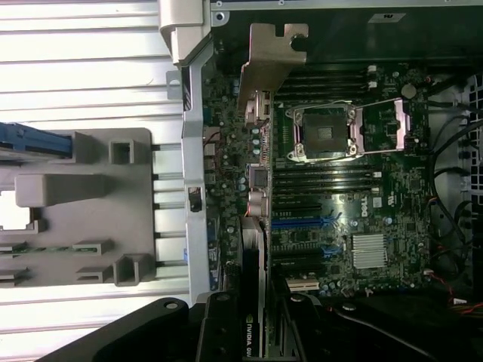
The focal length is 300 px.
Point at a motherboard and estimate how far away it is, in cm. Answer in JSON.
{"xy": [341, 147], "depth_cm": 38.8}
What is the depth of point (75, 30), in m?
0.394
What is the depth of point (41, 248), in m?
0.384
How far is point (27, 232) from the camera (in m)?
0.378
